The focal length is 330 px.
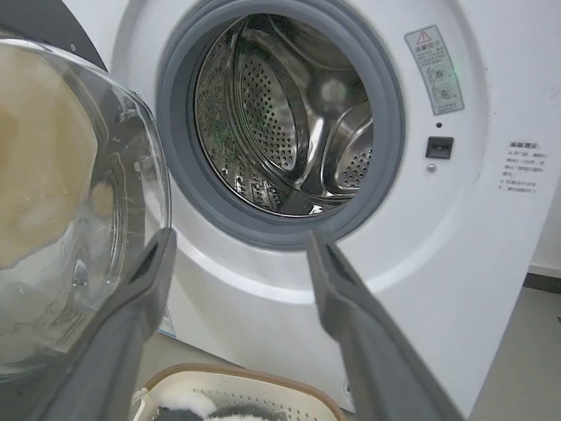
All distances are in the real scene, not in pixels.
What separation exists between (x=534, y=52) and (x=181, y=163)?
421 mm

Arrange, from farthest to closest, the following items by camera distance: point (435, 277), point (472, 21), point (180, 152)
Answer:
point (180, 152), point (435, 277), point (472, 21)

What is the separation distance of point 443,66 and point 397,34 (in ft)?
0.168

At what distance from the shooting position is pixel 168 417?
17.66 inches

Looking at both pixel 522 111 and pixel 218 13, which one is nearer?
pixel 522 111

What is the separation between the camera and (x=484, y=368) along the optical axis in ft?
1.392

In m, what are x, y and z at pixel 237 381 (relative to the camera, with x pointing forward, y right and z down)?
(0.497, -0.065, 0.264)

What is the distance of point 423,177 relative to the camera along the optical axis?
0.374 metres

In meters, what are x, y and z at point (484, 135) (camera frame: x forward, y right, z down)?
(0.328, 0.185, -0.069)

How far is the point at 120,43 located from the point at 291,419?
1.976 ft

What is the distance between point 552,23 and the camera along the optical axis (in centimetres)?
26.9

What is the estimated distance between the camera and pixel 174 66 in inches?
17.06

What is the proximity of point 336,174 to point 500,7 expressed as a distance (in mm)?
541

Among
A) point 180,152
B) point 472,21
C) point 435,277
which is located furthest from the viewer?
point 180,152

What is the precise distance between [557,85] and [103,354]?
0.360 metres

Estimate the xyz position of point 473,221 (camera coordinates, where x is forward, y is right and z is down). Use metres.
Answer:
(0.355, 0.191, 0.012)

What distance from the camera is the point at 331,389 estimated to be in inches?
21.80

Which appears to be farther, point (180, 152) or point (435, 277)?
point (180, 152)

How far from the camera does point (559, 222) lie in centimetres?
78.2

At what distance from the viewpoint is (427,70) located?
331 millimetres

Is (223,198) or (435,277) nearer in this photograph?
(435,277)

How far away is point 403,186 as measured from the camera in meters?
0.387
